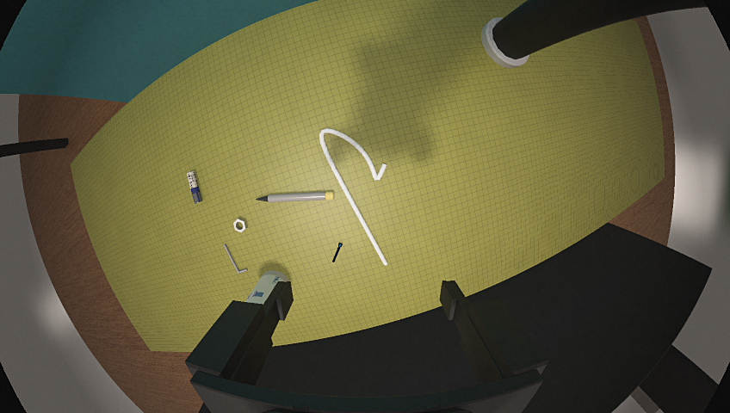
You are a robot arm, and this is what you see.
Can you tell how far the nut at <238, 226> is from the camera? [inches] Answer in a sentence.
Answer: The nut at <238, 226> lies at roughly 13.6 inches from the camera.
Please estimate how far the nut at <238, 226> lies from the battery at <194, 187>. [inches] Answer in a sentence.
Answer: The actual distance between the nut at <238, 226> and the battery at <194, 187> is close to 3.8 inches.
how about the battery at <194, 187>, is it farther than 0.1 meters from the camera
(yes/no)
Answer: Yes.
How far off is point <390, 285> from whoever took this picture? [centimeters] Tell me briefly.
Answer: The z-distance from the camera to point <390, 285> is 38.6 centimeters.
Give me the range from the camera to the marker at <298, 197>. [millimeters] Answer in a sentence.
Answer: The distance from the camera to the marker at <298, 197> is 334 millimeters.
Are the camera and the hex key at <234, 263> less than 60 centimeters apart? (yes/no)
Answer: Yes.
